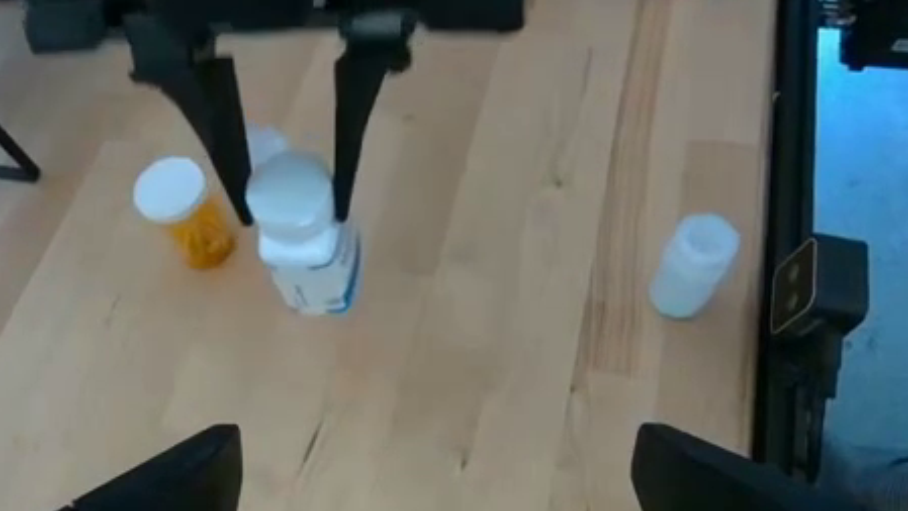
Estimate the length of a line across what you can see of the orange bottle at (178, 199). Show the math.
Physical span ≈ 7.6 cm
Endpoints: (149, 168), (230, 256)
Apparent span = √((230 − 149)² + (256 − 168)²) = 120 px
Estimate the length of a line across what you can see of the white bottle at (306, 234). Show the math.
Physical span ≈ 3.9 cm
Endpoints: (259, 255), (337, 221)
Apparent span = √((337 − 259)² + (255 − 221)²) = 85 px
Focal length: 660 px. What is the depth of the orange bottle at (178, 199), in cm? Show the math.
Distance from the camera = focal length × physical span ÷ apparent span = 660 × 7.6 ÷ 120 = 41.8 cm
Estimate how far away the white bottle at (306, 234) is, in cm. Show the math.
Distance from the camera = focal length × physical span ÷ apparent span = 660 × 3.9 ÷ 85 = 30.3 cm
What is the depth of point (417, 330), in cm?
40.7
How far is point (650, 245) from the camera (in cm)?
41.0
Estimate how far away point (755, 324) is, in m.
0.380
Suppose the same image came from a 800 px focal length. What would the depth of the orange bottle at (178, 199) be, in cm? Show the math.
Distance from the camera = focal length × physical span ÷ apparent span = 800 × 7.6 ÷ 120 = 50.7 cm
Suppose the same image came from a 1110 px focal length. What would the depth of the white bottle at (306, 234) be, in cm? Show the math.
Distance from the camera = focal length × physical span ÷ apparent span = 1110 × 3.9 ÷ 85 = 50.9 cm
